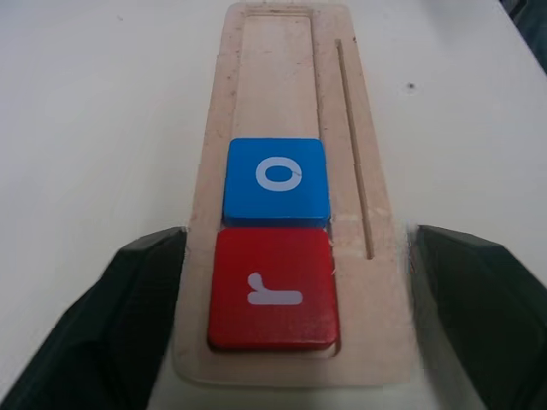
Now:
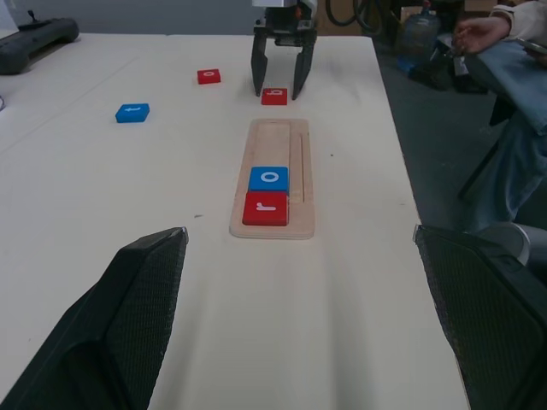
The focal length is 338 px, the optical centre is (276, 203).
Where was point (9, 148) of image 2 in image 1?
out of view
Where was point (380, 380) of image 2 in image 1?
out of view
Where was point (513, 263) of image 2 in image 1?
on the gripper
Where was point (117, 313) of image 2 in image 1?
on the gripper
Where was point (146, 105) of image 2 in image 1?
out of view
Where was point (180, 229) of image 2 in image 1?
on the gripper
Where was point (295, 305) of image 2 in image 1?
out of view
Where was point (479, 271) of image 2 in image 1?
on the gripper
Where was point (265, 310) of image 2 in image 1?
out of view
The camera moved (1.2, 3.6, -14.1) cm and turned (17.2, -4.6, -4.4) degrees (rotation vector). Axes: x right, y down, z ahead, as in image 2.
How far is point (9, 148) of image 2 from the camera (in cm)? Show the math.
Same point in image 1: out of view, so can't triangulate
Depth ≈ 35.7 cm
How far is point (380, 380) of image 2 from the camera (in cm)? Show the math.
Same point in image 1: out of view, so can't triangulate
Depth ≈ 17.4 cm
